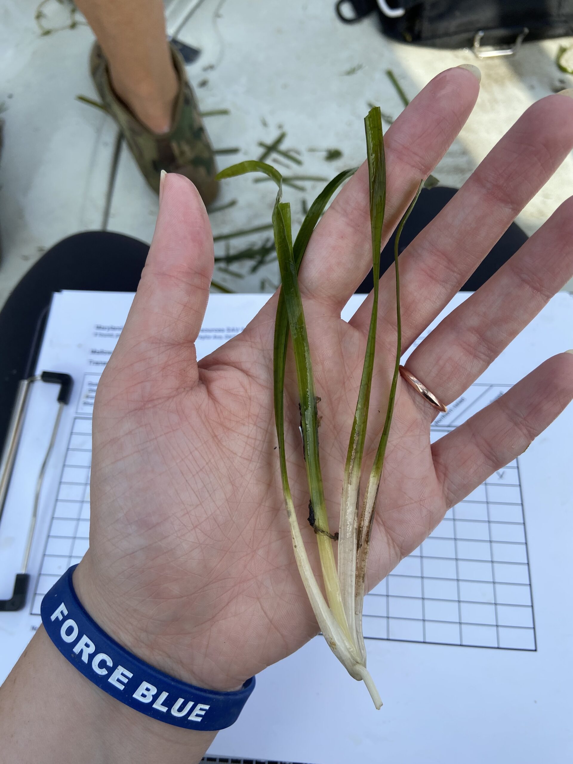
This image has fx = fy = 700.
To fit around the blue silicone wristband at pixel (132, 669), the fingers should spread 1.1 cm.
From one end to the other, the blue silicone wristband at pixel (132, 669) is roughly 5.6 cm.
